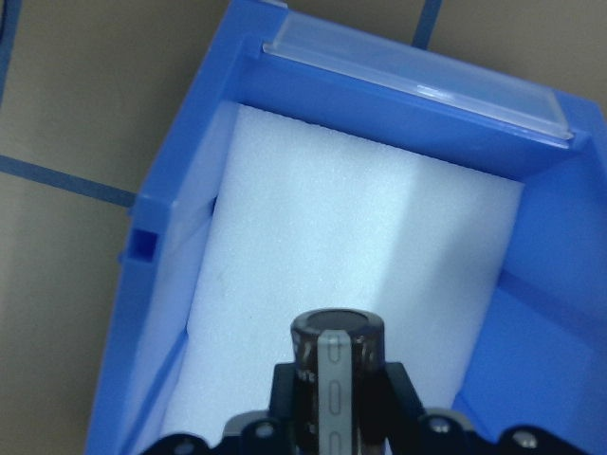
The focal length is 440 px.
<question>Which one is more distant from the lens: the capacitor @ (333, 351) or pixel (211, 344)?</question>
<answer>I think pixel (211, 344).</answer>
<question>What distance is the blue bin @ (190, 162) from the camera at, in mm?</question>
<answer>Around 167 mm.</answer>
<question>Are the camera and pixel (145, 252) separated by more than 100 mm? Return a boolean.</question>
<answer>true</answer>
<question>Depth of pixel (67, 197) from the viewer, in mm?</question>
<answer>283 mm from the camera.</answer>
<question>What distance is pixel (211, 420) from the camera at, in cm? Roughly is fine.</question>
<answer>That's 29 cm.</answer>
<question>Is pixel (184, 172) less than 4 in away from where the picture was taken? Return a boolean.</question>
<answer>false</answer>
